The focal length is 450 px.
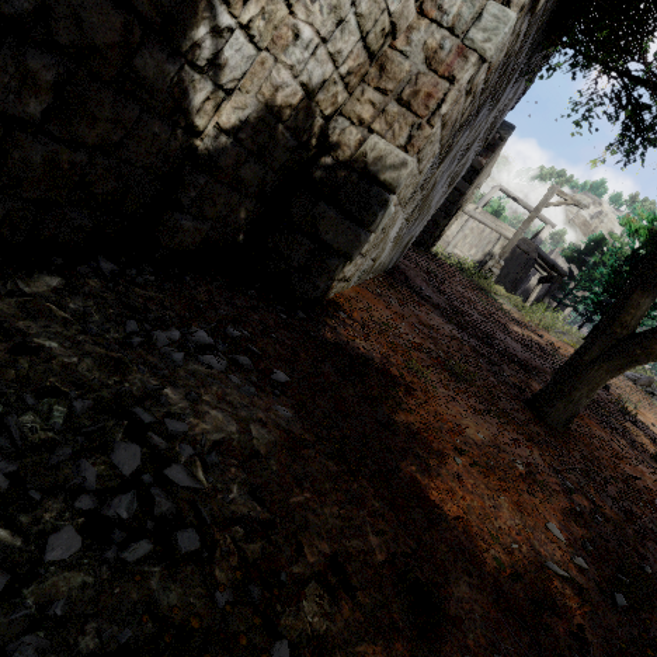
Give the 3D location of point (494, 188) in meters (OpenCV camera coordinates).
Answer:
(12.37, -10.50, 33.55)

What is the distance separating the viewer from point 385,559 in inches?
93.7

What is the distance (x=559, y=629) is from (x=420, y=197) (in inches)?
217

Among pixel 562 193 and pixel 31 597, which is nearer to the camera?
pixel 31 597

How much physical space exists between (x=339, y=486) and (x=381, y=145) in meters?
3.44

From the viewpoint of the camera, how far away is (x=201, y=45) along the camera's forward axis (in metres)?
2.87

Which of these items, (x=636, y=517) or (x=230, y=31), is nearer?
(x=230, y=31)

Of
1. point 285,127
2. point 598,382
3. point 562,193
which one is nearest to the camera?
point 285,127

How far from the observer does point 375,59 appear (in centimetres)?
448

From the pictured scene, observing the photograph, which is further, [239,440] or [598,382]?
[598,382]

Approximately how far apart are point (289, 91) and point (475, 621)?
3.84 m

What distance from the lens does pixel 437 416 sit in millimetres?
4244

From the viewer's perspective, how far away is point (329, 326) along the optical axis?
500cm

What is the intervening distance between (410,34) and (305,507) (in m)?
4.58

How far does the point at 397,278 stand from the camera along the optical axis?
9512 millimetres

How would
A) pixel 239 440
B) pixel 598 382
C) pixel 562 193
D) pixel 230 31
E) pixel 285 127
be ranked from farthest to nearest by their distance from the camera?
pixel 562 193 > pixel 598 382 > pixel 285 127 > pixel 230 31 > pixel 239 440

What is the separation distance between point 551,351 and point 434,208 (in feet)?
16.9

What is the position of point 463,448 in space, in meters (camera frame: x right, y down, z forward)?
(1.16, 1.02, 4.01)

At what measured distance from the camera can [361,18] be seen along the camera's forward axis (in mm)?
3773

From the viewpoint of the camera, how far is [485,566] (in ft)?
9.23

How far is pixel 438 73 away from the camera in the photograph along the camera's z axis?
4453 mm

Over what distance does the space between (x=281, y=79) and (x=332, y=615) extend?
3557 millimetres

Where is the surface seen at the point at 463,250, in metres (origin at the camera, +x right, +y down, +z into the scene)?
(9.07, -5.32, 30.46)
